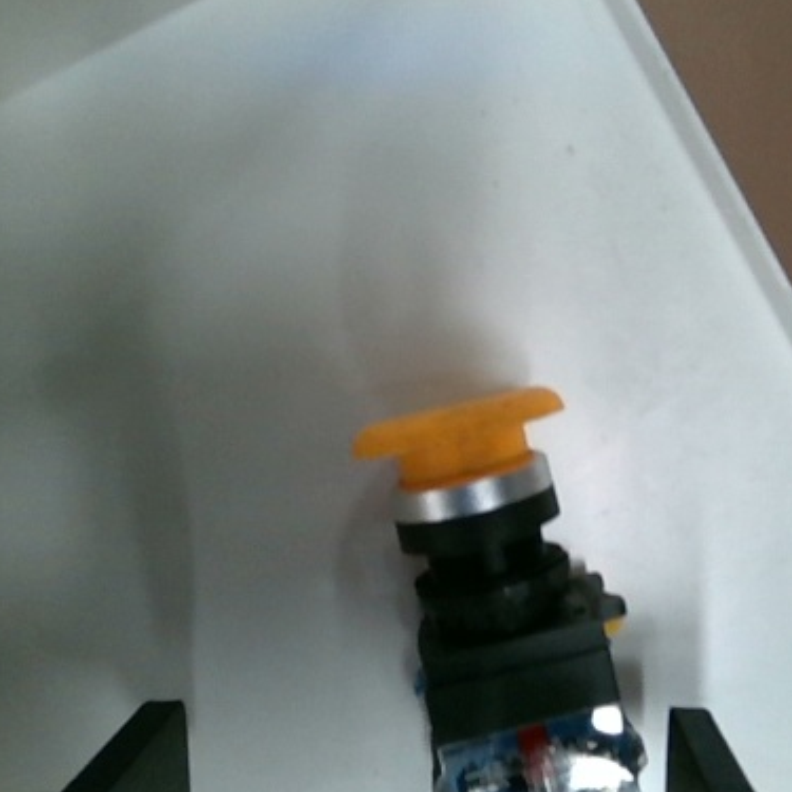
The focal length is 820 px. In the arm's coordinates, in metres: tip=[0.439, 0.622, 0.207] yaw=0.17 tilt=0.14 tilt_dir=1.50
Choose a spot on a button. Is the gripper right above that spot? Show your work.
Button: at (495, 638)
Where the gripper would land: (435, 727)
Gap right in the picture ≈ 0.011 m
Gap up in the picture ≈ 0.022 m
Picture right, in the arm's axes = (cos(yaw), sin(yaw)) = (cos(0.17), sin(0.17)) = (0.986, 0.169)
Picture up, in the arm's axes = (-sin(yaw), cos(yaw)) = (-0.169, 0.986)
Move = gap right × picture right + gap up × picture up = 0.011 × (0.986, 0.169) + 0.022 × (-0.169, 0.986) = (0.007, 0.024) m
Target = tip + move = (0.439, 0.622) + (0.007, 0.024) = (0.446, 0.646) m
Length of the move = √(0.007² + 0.024²) = 0.025 m
Lined up (within 0.02 m)? 0.025 ≥ 0.02, so no
